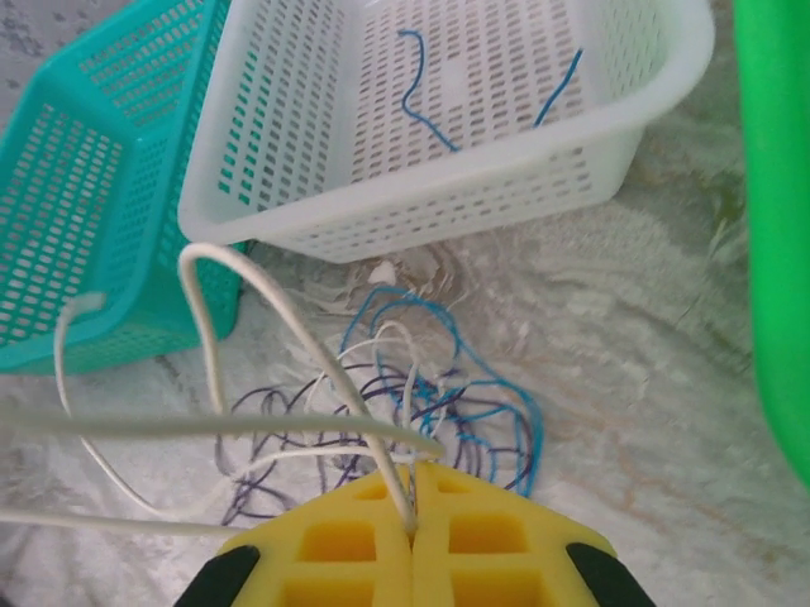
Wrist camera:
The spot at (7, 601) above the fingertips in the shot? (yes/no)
No.
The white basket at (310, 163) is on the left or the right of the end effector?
I'd say left.
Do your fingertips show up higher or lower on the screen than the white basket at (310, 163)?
In the image, the fingertips appear lower than the white basket at (310, 163).
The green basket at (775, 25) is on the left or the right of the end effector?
I'd say right.
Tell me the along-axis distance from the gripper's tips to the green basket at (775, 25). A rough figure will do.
About 13 centimeters.
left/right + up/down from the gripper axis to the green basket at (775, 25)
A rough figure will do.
You'd move 13 centimeters to the right and 9 centimeters up.
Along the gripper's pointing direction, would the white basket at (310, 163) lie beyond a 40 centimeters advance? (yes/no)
No
